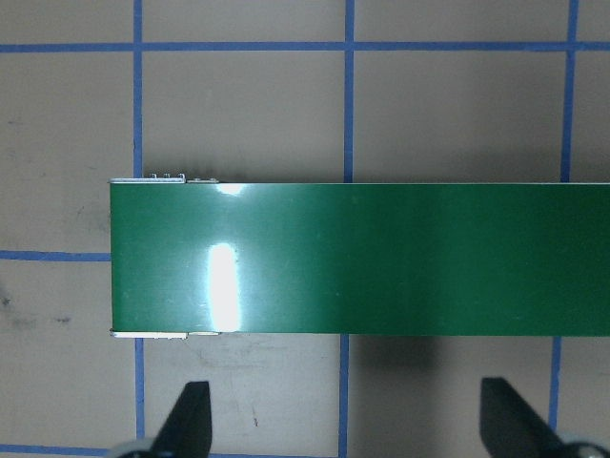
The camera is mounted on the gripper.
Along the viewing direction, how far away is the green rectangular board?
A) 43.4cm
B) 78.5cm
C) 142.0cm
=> A
